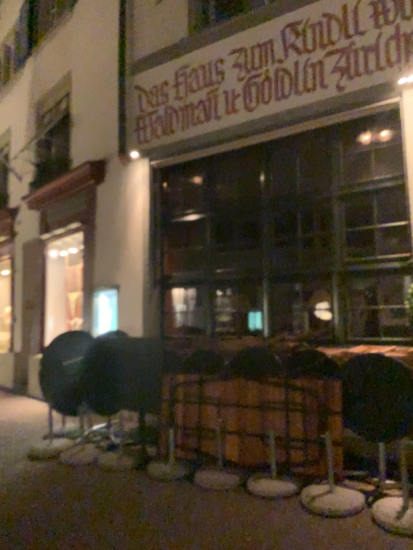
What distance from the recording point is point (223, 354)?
15.3 feet

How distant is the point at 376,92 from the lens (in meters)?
4.59

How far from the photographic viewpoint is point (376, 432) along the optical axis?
3680 millimetres

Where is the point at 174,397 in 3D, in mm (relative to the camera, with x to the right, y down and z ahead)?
(-304, 1246, 4520)

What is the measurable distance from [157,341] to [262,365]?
125cm

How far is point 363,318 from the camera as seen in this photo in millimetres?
4703

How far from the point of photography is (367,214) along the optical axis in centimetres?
476

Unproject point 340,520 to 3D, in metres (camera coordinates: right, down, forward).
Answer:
(0.91, 1.70, 3.15)

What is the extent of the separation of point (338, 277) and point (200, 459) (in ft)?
7.48

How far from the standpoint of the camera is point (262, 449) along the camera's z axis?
3982 mm

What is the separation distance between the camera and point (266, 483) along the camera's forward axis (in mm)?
3633

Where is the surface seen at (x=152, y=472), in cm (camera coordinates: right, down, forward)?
(-47, 181, 413)

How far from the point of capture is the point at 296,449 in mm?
3842

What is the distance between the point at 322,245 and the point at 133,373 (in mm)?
2451

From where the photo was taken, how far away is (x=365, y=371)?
3746mm

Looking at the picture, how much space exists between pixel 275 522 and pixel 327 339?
80.2 inches

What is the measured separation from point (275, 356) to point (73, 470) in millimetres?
2138

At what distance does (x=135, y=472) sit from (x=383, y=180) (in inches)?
144
